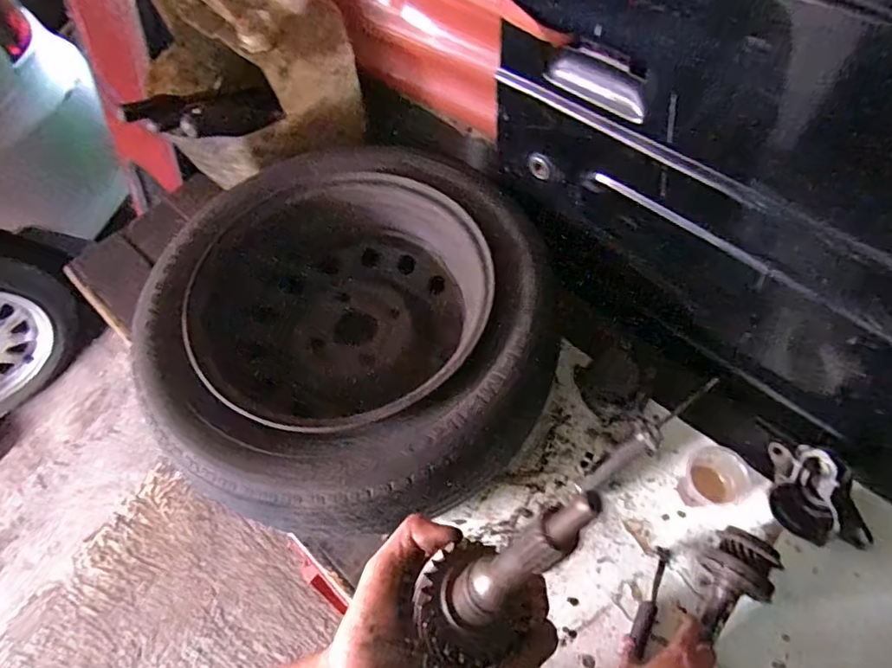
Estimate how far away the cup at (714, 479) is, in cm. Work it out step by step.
Edges: (678, 479), (751, 479)
Physical size ≈ 9.0 cm
Size in pixels = 751 - 678 = 73 px
Focal length ≈ 560 px
Distance = focal length · physical size / size in pixels = 560 · 9.0 / 73 = 69.0 cm
